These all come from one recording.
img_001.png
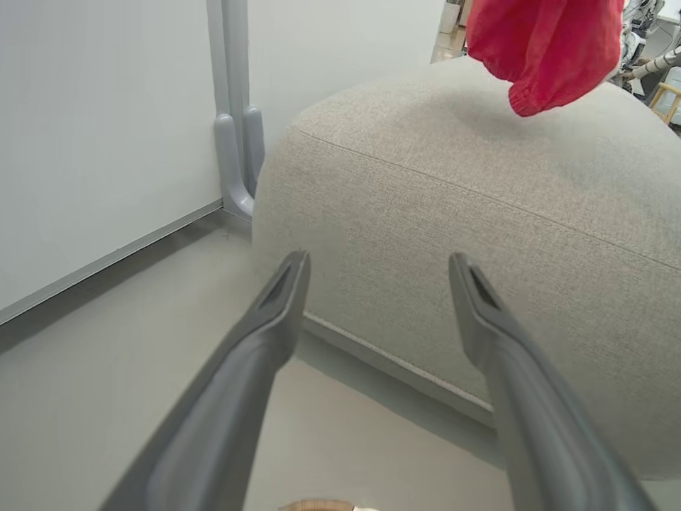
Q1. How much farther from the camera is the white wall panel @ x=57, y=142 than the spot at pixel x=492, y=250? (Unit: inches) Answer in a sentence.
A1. From the camera, the white wall panel @ x=57, y=142 is more distant than the spot at pixel x=492, y=250 by 4.9 inches.

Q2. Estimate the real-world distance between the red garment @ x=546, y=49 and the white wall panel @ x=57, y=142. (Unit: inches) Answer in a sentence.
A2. distance from the red garment @ x=546, y=49 to the white wall panel @ x=57, y=142 is roughly 20.7 inches

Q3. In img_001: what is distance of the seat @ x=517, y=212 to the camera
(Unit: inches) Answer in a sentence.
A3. The image puts the seat @ x=517, y=212 at a depth of 11.0 inches.

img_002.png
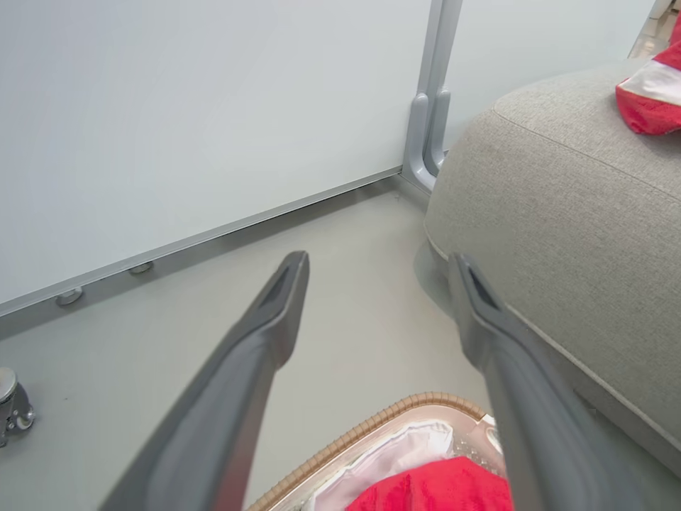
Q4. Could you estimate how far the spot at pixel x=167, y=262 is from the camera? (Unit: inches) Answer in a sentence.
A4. Measured from the camera, the spot at pixel x=167, y=262 is 25.3 inches away.

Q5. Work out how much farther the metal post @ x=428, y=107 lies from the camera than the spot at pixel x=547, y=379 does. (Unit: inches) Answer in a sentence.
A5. Taking the spot at pixel x=547, y=379 as the reference, the metal post @ x=428, y=107 is farther away by 25.0 inches.

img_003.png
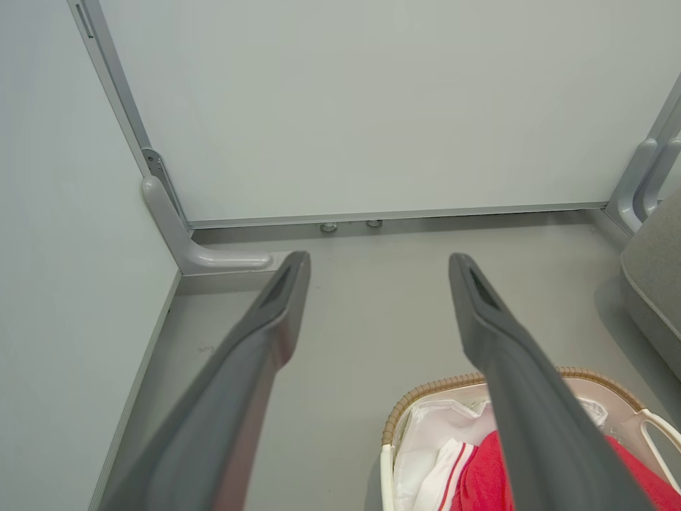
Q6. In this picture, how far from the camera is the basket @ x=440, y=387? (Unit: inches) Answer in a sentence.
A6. The z-distance from the camera to the basket @ x=440, y=387 is 14.9 inches.

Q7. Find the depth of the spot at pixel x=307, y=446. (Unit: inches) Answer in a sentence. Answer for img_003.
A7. The camera sees the spot at pixel x=307, y=446 at a depth of 18.9 inches.

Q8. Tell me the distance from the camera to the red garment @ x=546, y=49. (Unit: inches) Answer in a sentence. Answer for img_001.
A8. The red garment @ x=546, y=49 lies at roughly 10.9 inches from the camera.

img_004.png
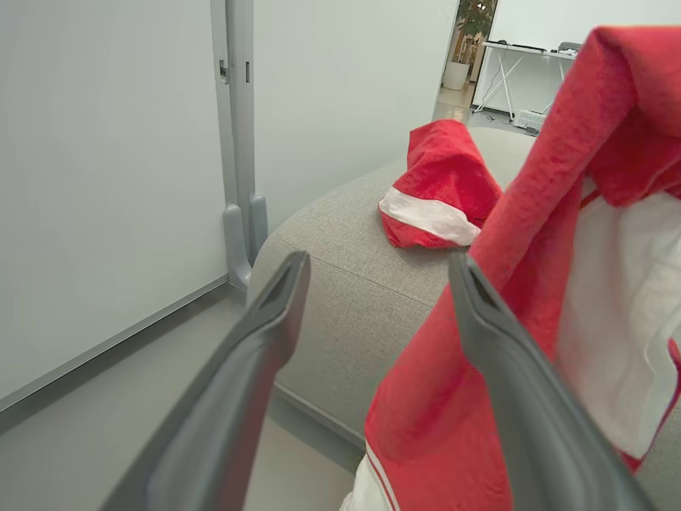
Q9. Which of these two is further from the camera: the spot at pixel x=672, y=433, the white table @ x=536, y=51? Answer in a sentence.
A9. Of the spot at pixel x=672, y=433 and the white table @ x=536, y=51, the one sitting further away is the white table @ x=536, y=51.

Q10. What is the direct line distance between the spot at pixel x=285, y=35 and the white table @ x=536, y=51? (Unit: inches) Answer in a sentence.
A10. Going straight from the spot at pixel x=285, y=35 to the white table @ x=536, y=51 covers 139.2 inches.

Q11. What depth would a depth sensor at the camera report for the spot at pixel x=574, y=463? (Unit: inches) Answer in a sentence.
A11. From the viewpoint of this photo, the spot at pixel x=574, y=463 is 2.0 inches away.

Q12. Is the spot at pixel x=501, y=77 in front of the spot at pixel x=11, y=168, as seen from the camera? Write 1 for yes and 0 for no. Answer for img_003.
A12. 0

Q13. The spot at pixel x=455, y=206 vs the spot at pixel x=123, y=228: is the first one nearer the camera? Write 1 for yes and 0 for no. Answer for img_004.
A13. 1

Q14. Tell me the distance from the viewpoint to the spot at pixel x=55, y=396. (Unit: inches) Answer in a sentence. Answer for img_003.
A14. In camera coordinates, the spot at pixel x=55, y=396 has a depth of 13.1 inches.

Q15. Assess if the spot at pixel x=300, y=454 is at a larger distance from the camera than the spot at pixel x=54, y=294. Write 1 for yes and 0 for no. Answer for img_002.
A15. 0

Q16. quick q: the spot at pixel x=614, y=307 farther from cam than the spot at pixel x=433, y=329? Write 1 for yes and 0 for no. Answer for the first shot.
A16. 0

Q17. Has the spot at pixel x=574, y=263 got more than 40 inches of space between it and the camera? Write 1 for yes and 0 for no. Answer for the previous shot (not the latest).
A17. 0

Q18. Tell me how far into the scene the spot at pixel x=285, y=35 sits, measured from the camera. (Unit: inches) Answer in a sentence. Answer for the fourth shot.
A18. In camera coordinates, the spot at pixel x=285, y=35 has a depth of 25.6 inches.

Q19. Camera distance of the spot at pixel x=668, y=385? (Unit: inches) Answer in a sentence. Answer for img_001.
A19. Measured from the camera, the spot at pixel x=668, y=385 is 10.1 inches away.

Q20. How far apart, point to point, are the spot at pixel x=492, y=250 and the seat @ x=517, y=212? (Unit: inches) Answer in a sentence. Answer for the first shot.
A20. Measured in 3D, the distance from the spot at pixel x=492, y=250 to the seat @ x=517, y=212 is 1.5 inches.

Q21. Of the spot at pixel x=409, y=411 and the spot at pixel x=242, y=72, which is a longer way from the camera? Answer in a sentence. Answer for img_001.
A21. Comparing how far the spot at pixel x=409, y=411 and the spot at pixel x=242, y=72 are from the camera, the farther is the spot at pixel x=242, y=72.

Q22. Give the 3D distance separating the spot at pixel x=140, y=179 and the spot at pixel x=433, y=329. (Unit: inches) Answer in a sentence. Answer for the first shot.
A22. The estimated distance from the spot at pixel x=433, y=329 to the spot at pixel x=140, y=179 is 18.4 inches.

